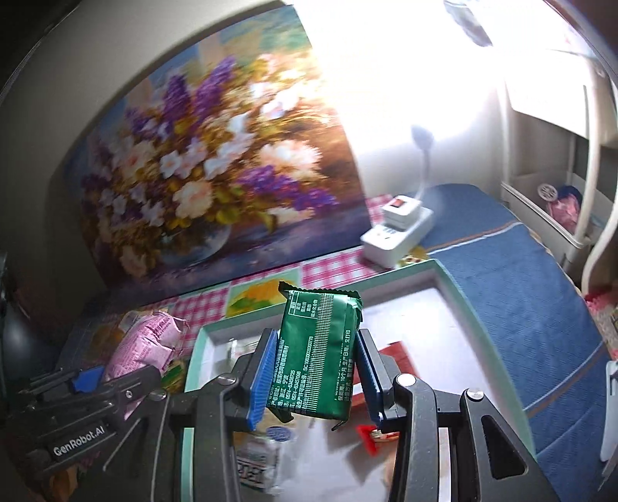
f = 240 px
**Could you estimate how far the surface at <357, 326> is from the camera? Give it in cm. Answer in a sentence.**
The estimated depth of the surface at <357, 326> from the camera is 12.2 cm.

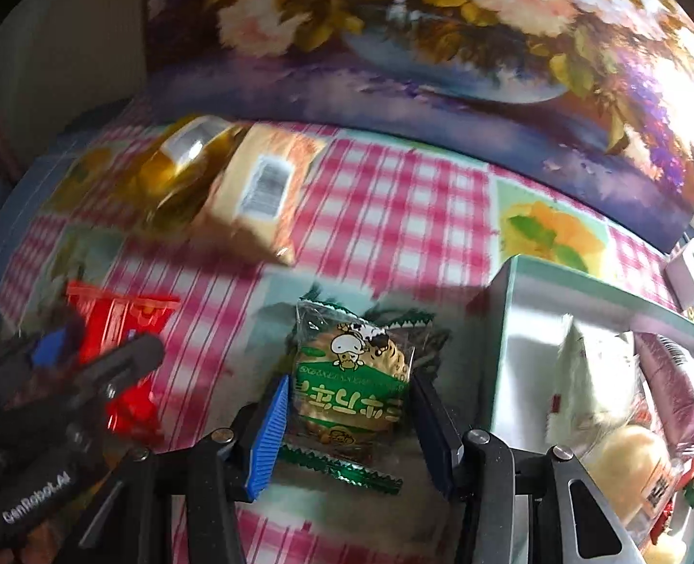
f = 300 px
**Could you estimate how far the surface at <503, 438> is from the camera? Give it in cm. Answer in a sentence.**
The estimated depth of the surface at <503, 438> from the camera is 11.3 cm.

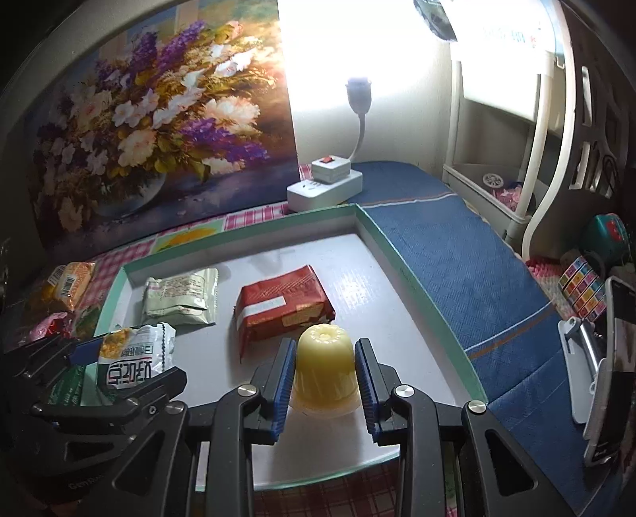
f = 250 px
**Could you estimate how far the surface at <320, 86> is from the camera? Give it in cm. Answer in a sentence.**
The estimated depth of the surface at <320, 86> from the camera is 33.9 cm.

